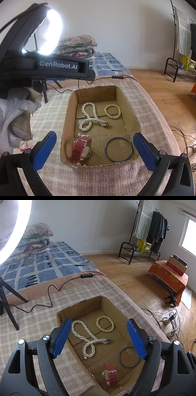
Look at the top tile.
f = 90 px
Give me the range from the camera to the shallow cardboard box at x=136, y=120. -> 8.1 inches
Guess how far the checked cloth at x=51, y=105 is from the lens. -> 14.5 inches
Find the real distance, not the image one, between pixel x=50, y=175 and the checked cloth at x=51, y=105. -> 11.3 inches
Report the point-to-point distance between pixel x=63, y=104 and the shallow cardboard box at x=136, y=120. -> 11.5 inches
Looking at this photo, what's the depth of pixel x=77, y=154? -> 6.1 inches
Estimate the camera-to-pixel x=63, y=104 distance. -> 14.6 inches
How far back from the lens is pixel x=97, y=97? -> 13.9 inches
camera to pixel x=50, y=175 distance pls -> 5.8 inches
